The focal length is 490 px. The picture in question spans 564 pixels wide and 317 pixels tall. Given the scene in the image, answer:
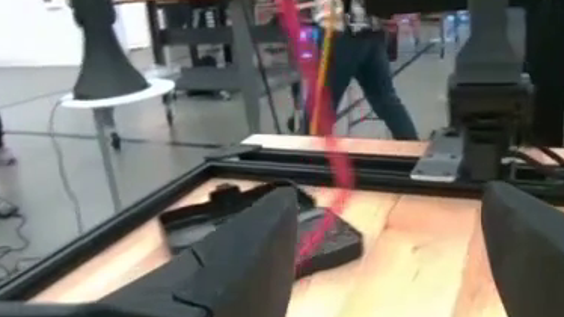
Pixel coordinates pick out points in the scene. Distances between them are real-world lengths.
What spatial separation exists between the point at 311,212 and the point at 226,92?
3.953m

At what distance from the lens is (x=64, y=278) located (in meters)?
0.501

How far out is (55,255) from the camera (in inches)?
20.13

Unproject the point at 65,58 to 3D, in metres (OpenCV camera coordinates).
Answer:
(-2.192, -1.042, 5.292)

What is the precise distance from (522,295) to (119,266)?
47.4 centimetres

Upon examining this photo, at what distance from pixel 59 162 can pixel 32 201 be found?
607 millimetres

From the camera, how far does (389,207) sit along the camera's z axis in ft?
1.787

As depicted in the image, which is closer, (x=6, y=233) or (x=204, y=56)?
(x=6, y=233)

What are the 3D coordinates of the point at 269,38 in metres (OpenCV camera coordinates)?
(-0.077, -0.795, 3.231)

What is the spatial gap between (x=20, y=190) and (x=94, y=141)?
0.805m

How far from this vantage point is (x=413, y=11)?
0.872 metres

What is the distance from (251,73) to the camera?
2906 mm

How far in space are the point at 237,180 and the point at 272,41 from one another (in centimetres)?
268.6

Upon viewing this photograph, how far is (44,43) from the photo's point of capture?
5263 millimetres

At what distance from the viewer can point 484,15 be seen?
19.09 inches

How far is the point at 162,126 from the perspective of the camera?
12.255ft

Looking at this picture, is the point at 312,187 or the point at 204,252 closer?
the point at 204,252

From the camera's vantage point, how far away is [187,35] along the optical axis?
3544 millimetres

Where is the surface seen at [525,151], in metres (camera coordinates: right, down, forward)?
(0.290, -0.007, 0.549)

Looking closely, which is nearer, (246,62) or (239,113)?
(246,62)

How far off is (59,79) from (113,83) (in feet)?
11.953

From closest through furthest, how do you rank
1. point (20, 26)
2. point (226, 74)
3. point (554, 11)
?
point (554, 11), point (226, 74), point (20, 26)

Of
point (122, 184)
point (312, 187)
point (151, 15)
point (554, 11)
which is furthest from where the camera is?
point (151, 15)
